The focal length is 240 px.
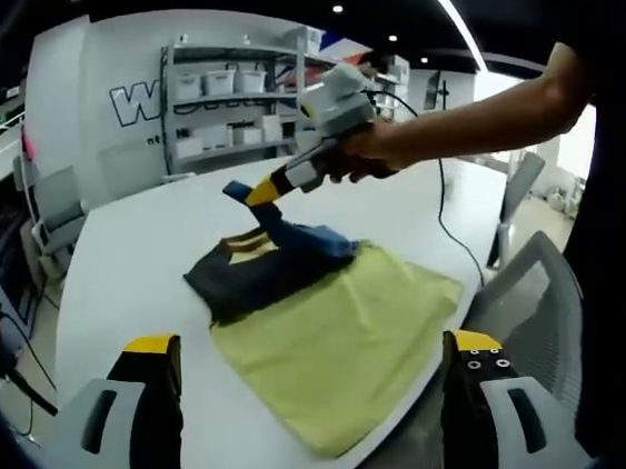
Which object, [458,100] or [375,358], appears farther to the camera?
[458,100]

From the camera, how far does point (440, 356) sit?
0.251 m

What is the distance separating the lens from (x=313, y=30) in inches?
88.67

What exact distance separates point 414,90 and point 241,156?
465.4cm

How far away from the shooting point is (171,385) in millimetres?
66

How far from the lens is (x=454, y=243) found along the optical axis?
0.498 meters

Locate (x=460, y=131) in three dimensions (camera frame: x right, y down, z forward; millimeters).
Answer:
(159, -110, 201)

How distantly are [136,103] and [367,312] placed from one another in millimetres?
2835

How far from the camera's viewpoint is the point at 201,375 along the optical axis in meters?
0.231

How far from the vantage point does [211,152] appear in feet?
6.687

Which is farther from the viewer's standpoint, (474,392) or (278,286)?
(278,286)

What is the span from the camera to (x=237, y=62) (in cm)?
230.9

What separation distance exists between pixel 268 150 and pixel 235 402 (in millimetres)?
3207

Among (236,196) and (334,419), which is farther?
(236,196)

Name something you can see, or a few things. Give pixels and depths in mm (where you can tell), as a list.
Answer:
- white table (122, 262): 417 mm
- yellow garment (339, 346): 279 mm
- dark navy sleeve (247, 279): 388 mm
- black cable (440, 211)
- blue sleeve (309, 240)
- grey office chair (539, 273)

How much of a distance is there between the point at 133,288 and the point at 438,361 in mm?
522

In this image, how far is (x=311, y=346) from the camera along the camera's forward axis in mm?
280

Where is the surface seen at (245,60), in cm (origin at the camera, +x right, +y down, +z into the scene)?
(-88.0, -221.7, 233.6)
